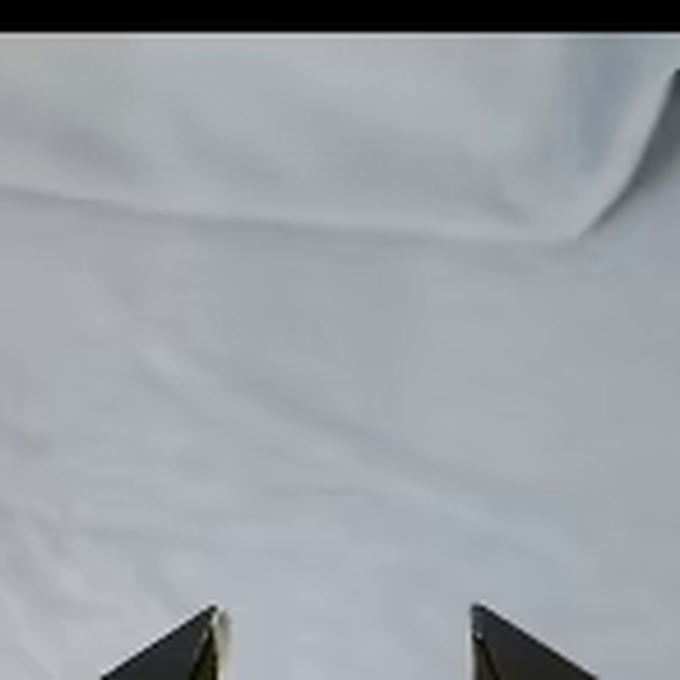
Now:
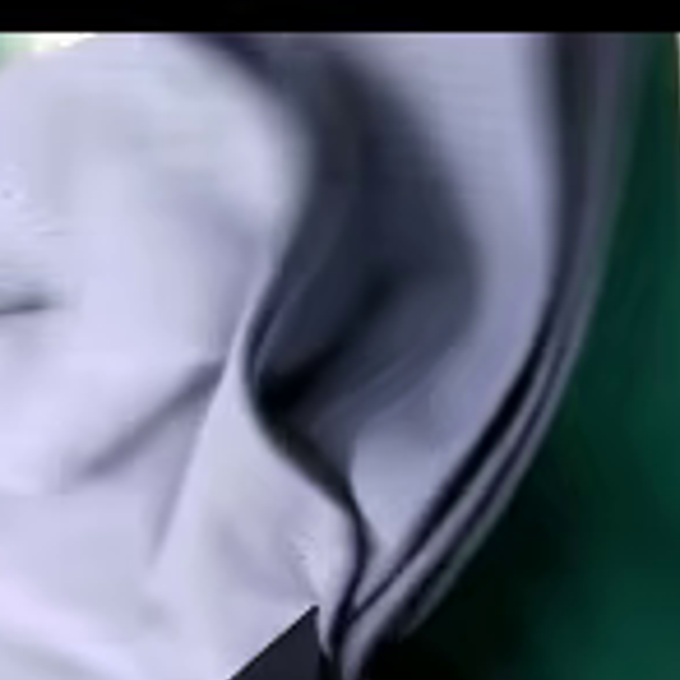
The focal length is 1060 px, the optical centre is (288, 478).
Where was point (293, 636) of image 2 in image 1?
on the gripper
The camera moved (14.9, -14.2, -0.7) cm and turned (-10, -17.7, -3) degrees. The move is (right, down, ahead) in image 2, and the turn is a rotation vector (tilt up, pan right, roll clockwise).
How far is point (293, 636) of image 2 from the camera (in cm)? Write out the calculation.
Same point in image 1: it moves with the camera, so can't triangulate
Depth ≈ 15.3 cm
